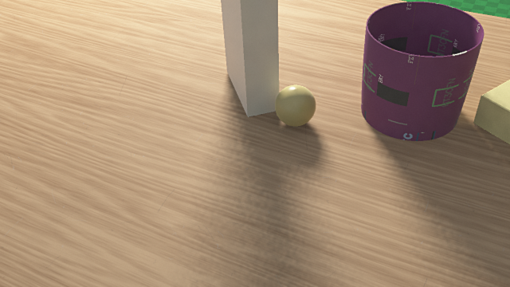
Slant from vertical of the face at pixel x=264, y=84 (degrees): 0
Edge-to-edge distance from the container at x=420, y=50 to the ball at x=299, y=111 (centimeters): 4.7
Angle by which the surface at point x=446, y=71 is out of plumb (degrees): 1
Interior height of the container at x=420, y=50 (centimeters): 8.8
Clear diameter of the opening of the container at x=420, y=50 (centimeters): 9.9
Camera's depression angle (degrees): 41
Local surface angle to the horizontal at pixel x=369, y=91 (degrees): 87
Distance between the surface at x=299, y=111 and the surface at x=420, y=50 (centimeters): 14.9
